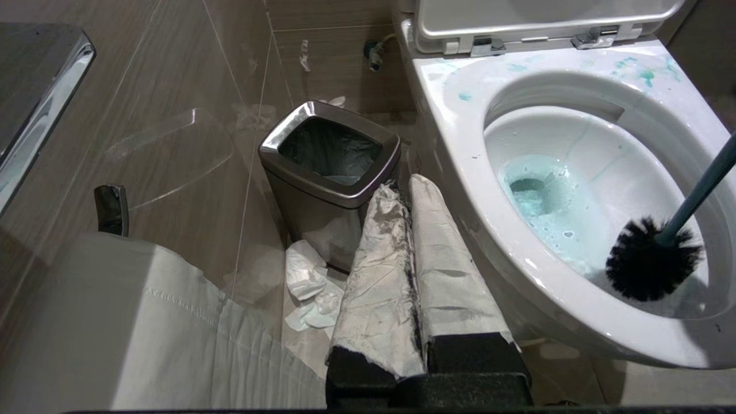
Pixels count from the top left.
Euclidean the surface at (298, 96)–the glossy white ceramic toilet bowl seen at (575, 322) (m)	0.937
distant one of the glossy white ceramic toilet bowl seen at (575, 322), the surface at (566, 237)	surface at (566, 237)
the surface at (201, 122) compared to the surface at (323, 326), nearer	surface at (201, 122)
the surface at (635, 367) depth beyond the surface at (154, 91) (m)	0.332
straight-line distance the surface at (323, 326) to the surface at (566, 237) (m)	0.496
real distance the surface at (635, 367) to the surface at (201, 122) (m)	0.872
